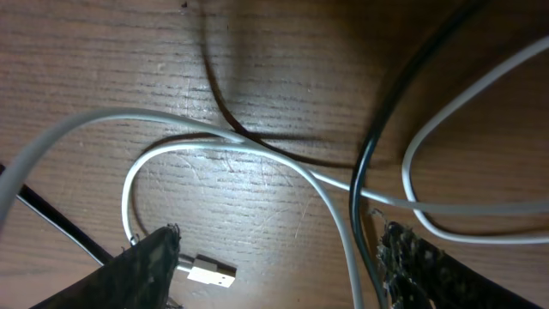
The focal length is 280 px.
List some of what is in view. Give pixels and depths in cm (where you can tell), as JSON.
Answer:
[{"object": "white cable", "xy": [268, 154]}, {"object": "black cable", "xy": [368, 143]}, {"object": "white plug", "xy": [210, 275], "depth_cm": 16.2}]

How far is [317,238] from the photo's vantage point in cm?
14.4

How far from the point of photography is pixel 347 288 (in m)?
0.17

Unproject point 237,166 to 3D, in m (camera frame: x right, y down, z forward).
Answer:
(-0.015, 0.006, 0.122)

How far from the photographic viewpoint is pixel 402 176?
0.12 metres

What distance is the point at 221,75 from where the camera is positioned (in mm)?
100

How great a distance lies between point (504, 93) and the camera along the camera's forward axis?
97 millimetres

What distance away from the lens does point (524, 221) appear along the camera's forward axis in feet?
0.42

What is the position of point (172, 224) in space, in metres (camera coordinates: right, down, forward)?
(-0.052, 0.037, 0.146)

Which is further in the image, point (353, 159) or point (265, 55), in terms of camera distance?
point (353, 159)

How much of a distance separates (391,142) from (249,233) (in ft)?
0.27

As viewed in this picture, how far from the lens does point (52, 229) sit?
15.5cm

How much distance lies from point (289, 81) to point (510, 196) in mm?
110

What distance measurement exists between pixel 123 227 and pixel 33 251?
70 millimetres

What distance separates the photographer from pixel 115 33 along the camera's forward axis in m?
0.09

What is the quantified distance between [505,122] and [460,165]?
2.2cm

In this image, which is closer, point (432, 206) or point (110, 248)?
point (432, 206)
